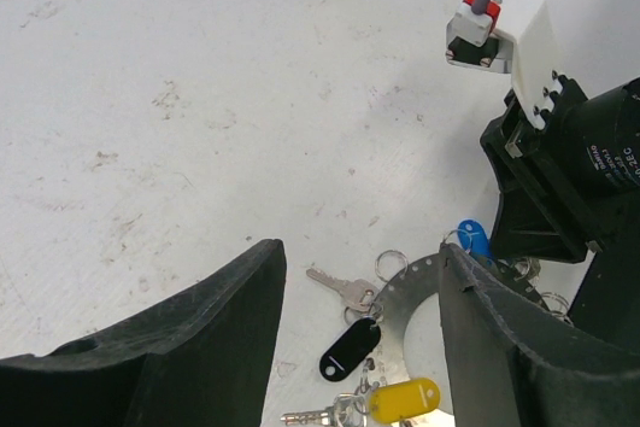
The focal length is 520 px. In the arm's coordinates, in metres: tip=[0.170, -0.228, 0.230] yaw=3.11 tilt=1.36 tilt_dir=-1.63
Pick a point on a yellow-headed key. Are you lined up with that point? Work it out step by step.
Yellow-headed key: at (404, 401)
Where the gripper would land if lowered straight down: (326, 366)
Offset right in the image ≈ 0.052 m
Offset up in the image ≈ -0.020 m
Image right, in the arm's axes = (cos(yaw), sin(yaw)) = (cos(3.11), sin(3.11)) = (-1.000, 0.032)
Image up, in the arm's axes = (-sin(yaw), cos(yaw)) = (-0.032, -1.000)
Move = offset right × image right + offset up × image up = 0.052 × (-1.000, 0.032) + (-0.020) × (-0.032, -1.000) = (-0.051, 0.022) m
New position = tip + move = (0.170, -0.228) + (-0.051, 0.022) = (0.119, -0.206) m
Distance to move = √((-0.051)² + 0.022²) = 0.056 m
Lined up (within 0.02 m)? 0.056 ≥ 0.02, so no
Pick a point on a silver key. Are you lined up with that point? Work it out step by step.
Silver key: at (357, 292)
Where the gripper would land if lowered straight down: (326, 366)
Offset right in the image ≈ 0.019 m
Offset up in the image ≈ 0.052 m
Image right, in the arm's axes = (cos(yaw), sin(yaw)) = (cos(3.11), sin(3.11)) = (-1.000, 0.032)
Image up, in the arm's axes = (-sin(yaw), cos(yaw)) = (-0.032, -1.000)
Move = offset right × image right + offset up × image up = 0.019 × (-1.000, 0.032) + 0.052 × (-0.032, -1.000) = (-0.021, -0.051) m
New position = tip + move = (0.170, -0.228) + (-0.021, -0.051) = (0.149, -0.279) m
Distance to move = √((-0.021)² + (-0.051)²) = 0.055 m
Lined up (within 0.02 m)? 0.055 ≥ 0.02, so no
